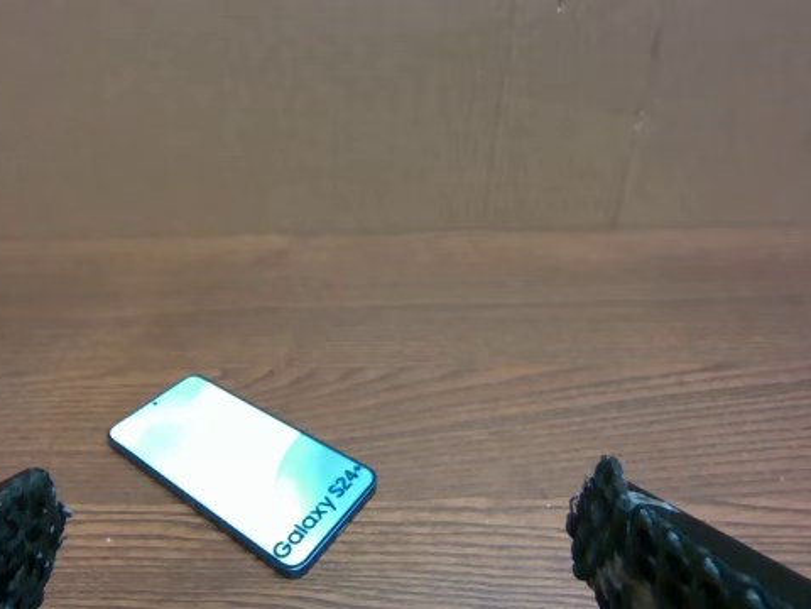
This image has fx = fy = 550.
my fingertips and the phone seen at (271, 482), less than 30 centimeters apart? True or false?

true

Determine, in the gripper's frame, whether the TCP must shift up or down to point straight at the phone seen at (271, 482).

down

